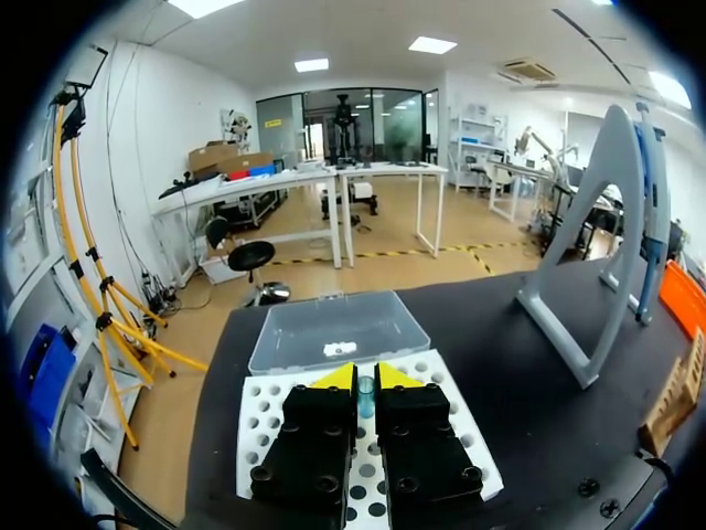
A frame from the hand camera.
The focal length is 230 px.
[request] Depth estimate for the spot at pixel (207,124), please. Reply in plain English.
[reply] The spot at pixel (207,124) lies at roughly 224.4 centimeters from the camera.
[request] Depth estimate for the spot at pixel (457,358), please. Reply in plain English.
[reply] The spot at pixel (457,358) lies at roughly 21.2 centimeters from the camera.
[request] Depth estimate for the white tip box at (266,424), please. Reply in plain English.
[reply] The white tip box at (266,424) lies at roughly 10.1 centimeters from the camera.
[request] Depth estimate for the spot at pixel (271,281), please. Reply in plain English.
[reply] The spot at pixel (271,281) lies at roughly 174.4 centimeters from the camera.
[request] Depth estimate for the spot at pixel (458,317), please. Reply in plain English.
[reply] The spot at pixel (458,317) lies at roughly 26.0 centimeters from the camera.
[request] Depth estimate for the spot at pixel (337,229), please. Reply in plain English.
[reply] The spot at pixel (337,229) lies at roughly 167.7 centimeters from the camera.
